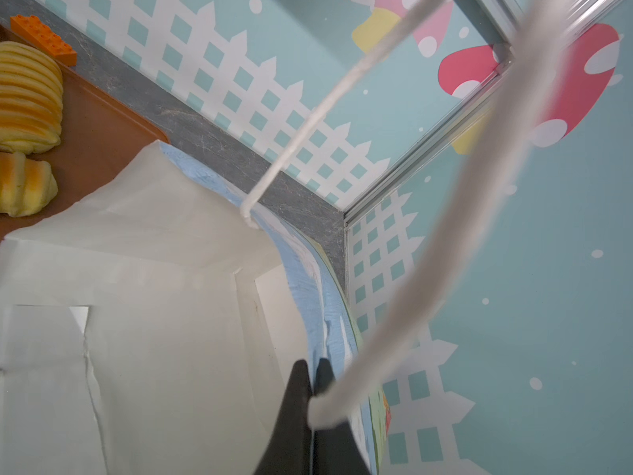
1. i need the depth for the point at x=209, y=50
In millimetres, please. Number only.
461
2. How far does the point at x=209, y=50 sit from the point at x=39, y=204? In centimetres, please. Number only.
36
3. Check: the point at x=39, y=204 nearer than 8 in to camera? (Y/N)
N.
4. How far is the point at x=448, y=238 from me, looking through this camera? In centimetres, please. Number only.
8
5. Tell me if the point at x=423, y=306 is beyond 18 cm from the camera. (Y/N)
N.
